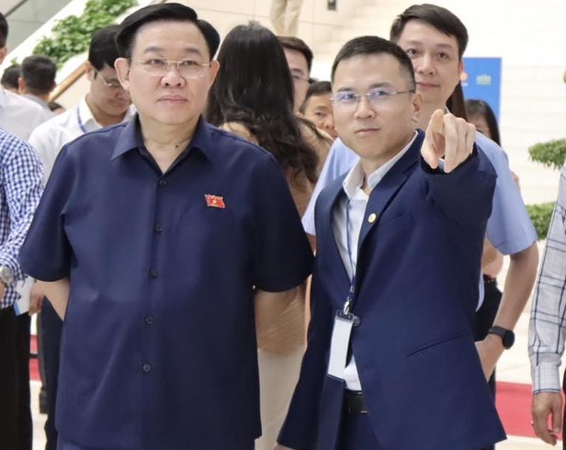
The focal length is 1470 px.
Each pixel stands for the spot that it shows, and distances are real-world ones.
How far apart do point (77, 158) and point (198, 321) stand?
503 mm

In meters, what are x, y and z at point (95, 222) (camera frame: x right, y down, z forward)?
(-0.44, -0.01, 3.43)

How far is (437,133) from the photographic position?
3.14 m

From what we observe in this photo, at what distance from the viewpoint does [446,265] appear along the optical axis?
325 centimetres

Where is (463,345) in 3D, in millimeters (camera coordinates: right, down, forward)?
(394, 265, 3242)

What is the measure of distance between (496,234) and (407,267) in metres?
0.79

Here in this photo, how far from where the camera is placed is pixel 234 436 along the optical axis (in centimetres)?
341

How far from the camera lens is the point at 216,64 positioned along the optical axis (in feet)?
11.6

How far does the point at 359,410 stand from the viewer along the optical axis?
132 inches

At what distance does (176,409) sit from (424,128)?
1.24 meters

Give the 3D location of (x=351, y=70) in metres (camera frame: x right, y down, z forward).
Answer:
(0.15, -0.35, 3.36)

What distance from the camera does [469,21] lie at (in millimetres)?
16838

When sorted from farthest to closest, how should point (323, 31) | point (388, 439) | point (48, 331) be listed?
1. point (323, 31)
2. point (48, 331)
3. point (388, 439)

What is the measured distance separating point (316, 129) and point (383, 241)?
55.6 inches

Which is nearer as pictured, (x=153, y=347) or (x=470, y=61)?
(x=153, y=347)

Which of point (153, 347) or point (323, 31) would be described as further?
point (323, 31)

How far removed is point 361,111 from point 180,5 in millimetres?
518

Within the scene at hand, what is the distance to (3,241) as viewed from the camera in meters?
4.59

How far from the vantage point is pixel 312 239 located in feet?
13.0

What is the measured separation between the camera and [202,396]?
3.35 m

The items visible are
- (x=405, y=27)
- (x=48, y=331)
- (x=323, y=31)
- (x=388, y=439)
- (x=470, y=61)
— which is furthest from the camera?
(x=323, y=31)

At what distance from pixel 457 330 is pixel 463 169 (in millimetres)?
360
